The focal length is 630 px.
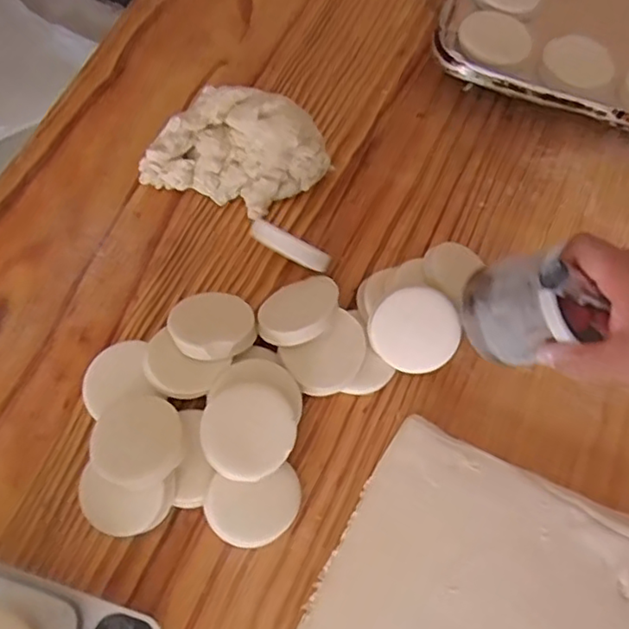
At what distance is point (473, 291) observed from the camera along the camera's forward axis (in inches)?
18.30

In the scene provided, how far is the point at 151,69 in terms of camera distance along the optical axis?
0.648 meters

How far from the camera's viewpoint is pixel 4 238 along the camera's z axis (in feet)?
1.893

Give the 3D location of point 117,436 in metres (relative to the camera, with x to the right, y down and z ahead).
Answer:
(-0.154, 0.096, 0.493)

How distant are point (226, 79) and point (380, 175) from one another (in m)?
0.191

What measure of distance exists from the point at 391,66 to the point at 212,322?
33.7 centimetres

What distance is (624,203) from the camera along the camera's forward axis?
608mm

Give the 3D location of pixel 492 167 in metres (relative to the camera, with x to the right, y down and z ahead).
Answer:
(0.178, -0.147, 0.629)

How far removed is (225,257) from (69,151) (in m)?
0.186

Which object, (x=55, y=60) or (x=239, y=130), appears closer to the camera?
(x=239, y=130)

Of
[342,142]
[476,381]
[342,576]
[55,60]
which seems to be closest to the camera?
[342,576]

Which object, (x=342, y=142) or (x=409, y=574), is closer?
(x=409, y=574)

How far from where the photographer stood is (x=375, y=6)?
2.217 ft

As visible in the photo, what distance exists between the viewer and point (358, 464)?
1.748ft

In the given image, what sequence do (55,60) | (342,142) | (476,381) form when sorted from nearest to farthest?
(476,381) → (342,142) → (55,60)

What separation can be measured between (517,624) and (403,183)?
395mm

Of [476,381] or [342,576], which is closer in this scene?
[342,576]

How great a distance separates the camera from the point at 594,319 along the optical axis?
1.362 ft

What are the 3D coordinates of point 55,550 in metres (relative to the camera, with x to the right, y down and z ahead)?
(-0.202, 0.184, 0.491)

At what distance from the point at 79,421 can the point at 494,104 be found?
1.646ft

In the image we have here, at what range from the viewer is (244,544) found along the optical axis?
496 mm

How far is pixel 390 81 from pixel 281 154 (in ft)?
0.537

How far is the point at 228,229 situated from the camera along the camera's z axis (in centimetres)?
58.5
